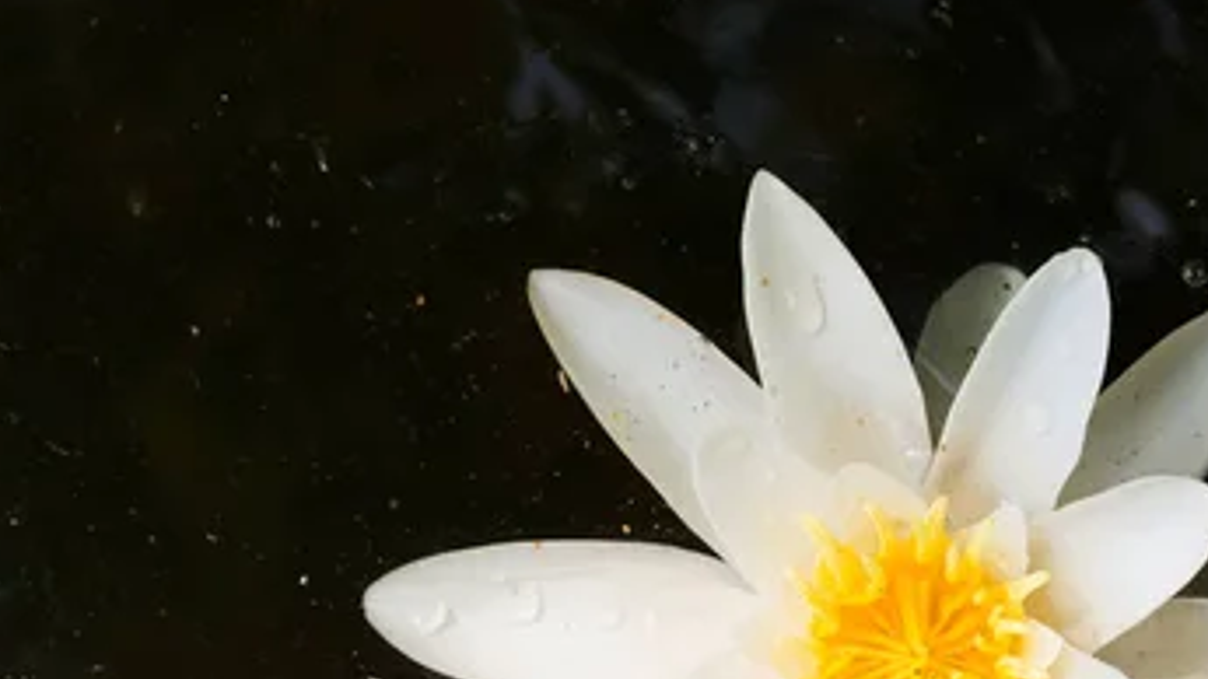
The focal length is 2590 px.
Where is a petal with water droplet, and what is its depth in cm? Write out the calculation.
Position in the image: (565, 621)
Opposite edges: (362, 607), (740, 624)
Apparent span = √((740 - 362)² + (624 - 607)²) = 378 px
Actual span ≈ 4.1 cm
Distance = focal length × actual span / apparent span = 2590 × 4.1 / 378 = 28.1 cm
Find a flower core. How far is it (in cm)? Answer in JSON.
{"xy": [915, 638], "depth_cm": 26.6}
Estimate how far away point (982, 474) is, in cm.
27.5
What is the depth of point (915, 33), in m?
0.330
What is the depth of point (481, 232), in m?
0.329
